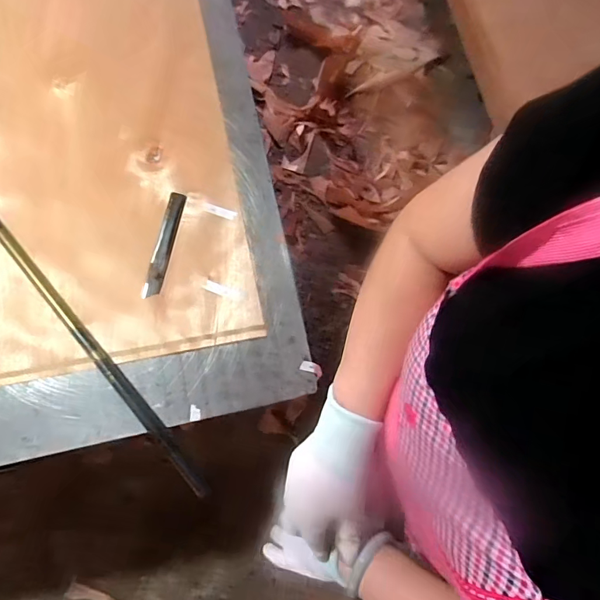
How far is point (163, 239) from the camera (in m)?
0.64
